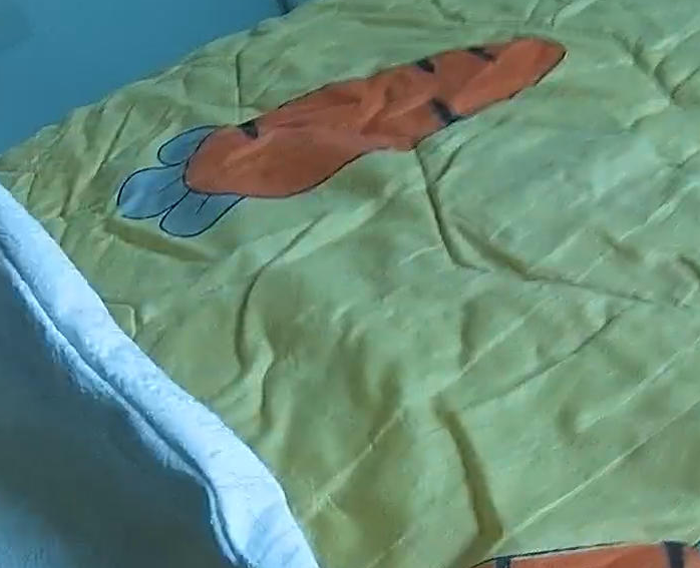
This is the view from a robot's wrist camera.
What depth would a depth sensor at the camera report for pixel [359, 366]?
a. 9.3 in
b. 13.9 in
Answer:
a. 9.3 in
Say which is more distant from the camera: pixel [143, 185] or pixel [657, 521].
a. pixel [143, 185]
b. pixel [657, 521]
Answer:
a. pixel [143, 185]
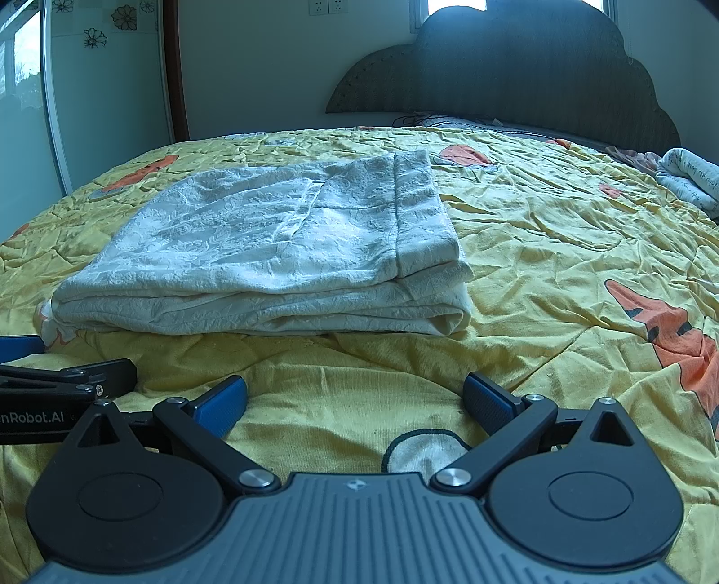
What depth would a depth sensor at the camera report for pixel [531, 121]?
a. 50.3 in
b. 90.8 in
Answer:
a. 50.3 in
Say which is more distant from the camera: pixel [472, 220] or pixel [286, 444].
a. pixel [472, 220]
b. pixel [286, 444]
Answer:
a. pixel [472, 220]
